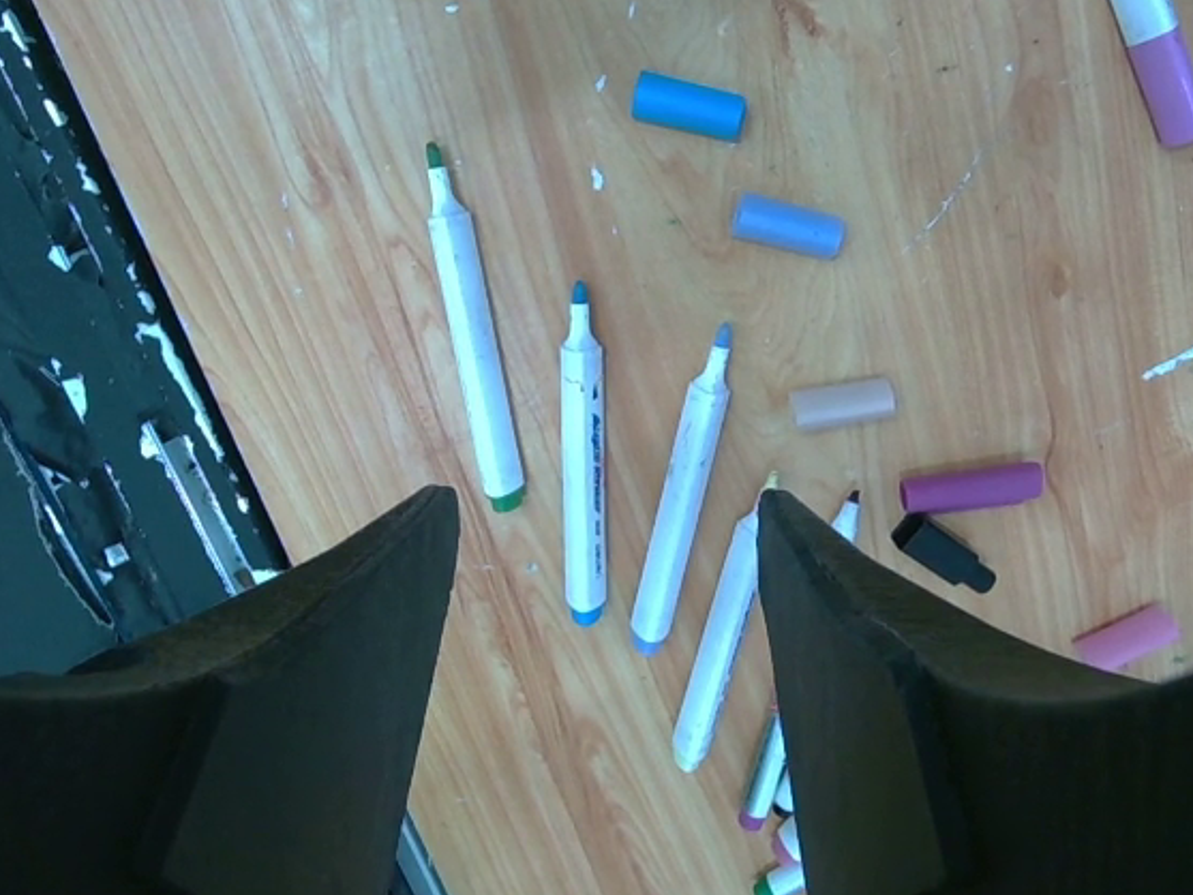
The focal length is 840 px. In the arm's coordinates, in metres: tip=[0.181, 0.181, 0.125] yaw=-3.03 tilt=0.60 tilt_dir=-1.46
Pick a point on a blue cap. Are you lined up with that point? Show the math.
Blue cap: pixel (662, 99)
Where the gripper would land if it went straight down: (620, 370)
Error right in the picture ≈ 0.012 m
Error up in the picture ≈ 0.078 m
Picture right, in the arm's axes = (cos(yaw), sin(yaw)) = (cos(-3.03), sin(-3.03)) = (-0.994, -0.111)
Picture up, in the arm's axes = (-sin(yaw), cos(yaw)) = (0.111, -0.994)
Move = error right × picture right + error up × picture up = 0.012 × (-0.994, -0.111) + 0.078 × (0.111, -0.994) = (-0.003, -0.079) m
New position = tip + move = (0.181, 0.181) + (-0.003, -0.079) = (0.178, 0.102) m
Distance to move = √((-0.003)² + (-0.079)²) = 0.079 m
Lined up (within 0.02 m)? 0.079 ≥ 0.02, so no
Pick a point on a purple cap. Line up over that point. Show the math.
Purple cap: pixel (997, 484)
Where the gripper would land if it went straight down: (620, 370)
Error right in the picture ≈ 0.116 m
Error up in the picture ≈ -0.034 m
Picture right, in the arm's axes = (cos(yaw), sin(yaw)) = (cos(-3.03), sin(-3.03)) = (-0.994, -0.111)
Picture up, in the arm's axes = (-sin(yaw), cos(yaw)) = (0.111, -0.994)
Move = error right × picture right + error up × picture up = 0.116 × (-0.994, -0.111) + (-0.034) × (0.111, -0.994) = (-0.119, 0.021) m
New position = tip + move = (0.181, 0.181) + (-0.119, 0.021) = (0.062, 0.202) m
Distance to move = √((-0.119)² + 0.021²) = 0.121 m
Lined up before moving (within 0.02 m)? 0.121 ≥ 0.02, so no
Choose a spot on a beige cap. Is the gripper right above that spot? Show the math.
Beige cap: pixel (849, 403)
Where the gripper would land if it went straight down: (620, 370)
Error right in the picture ≈ 0.069 m
Error up in the picture ≈ -0.008 m
Picture right, in the arm's axes = (cos(yaw), sin(yaw)) = (cos(-3.03), sin(-3.03)) = (-0.994, -0.111)
Picture up, in the arm's axes = (-sin(yaw), cos(yaw)) = (0.111, -0.994)
Move = error right × picture right + error up × picture up = 0.069 × (-0.994, -0.111) + (-0.008) × (0.111, -0.994) = (-0.069, 0.000) m
New position = tip + move = (0.181, 0.181) + (-0.069, 0.000) = (0.112, 0.181) m
Distance to move = √((-0.069)² + 0.000²) = 0.069 m
Lined up (within 0.02 m)? 0.069 ≥ 0.02, so no
